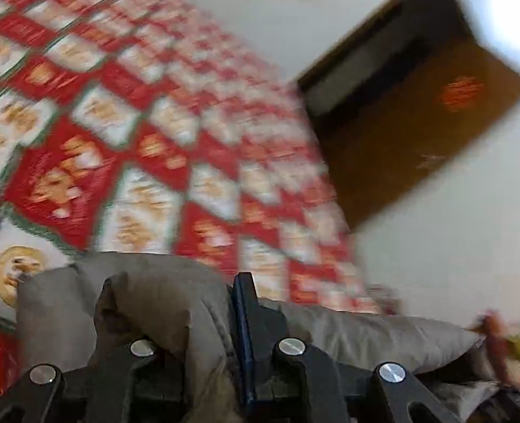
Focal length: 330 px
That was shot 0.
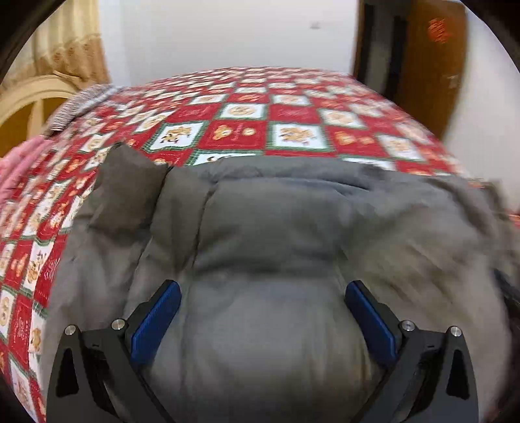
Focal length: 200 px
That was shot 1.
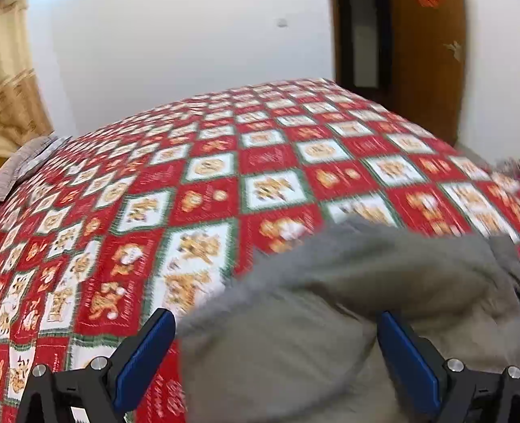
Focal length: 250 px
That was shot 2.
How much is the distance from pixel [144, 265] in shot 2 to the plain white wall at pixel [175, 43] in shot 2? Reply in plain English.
A straight line from pixel [144, 265] in shot 2 to the plain white wall at pixel [175, 43] in shot 2 would be 195.1 cm long.

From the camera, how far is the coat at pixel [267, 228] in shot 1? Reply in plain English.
The coat at pixel [267, 228] in shot 1 is at a depth of 10.1 cm.

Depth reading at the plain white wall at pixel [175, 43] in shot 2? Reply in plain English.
The distance from the camera to the plain white wall at pixel [175, 43] in shot 2 is 151.0 cm.

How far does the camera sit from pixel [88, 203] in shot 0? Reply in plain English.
The z-distance from the camera to pixel [88, 203] in shot 0 is 27.4 cm.

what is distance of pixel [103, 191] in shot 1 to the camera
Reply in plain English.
Pixel [103, 191] in shot 1 lies at roughly 9.5 cm from the camera.

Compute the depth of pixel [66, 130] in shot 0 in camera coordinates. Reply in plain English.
Pixel [66, 130] in shot 0 appears at a camera distance of 29.4 cm.

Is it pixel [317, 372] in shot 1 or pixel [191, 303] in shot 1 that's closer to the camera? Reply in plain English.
Of the two, pixel [317, 372] in shot 1 and pixel [191, 303] in shot 1, the one nearest the camera is pixel [317, 372] in shot 1.

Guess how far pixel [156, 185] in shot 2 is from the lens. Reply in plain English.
Seen from the camera, pixel [156, 185] in shot 2 lies at a depth of 36.2 cm.

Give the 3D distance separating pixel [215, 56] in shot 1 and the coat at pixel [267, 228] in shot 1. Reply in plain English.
Straight-line distance, pixel [215, 56] in shot 1 to the coat at pixel [267, 228] in shot 1: 204.3 cm.

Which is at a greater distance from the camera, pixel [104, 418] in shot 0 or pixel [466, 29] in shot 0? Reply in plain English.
Seen from the camera, of pixel [104, 418] in shot 0 and pixel [466, 29] in shot 0 the further one is pixel [466, 29] in shot 0.

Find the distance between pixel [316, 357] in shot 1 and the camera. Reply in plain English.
The camera's distance to pixel [316, 357] in shot 1 comes out to 6.6 cm.

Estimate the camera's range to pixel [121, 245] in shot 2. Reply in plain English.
The z-distance from the camera to pixel [121, 245] in shot 2 is 25.9 cm.

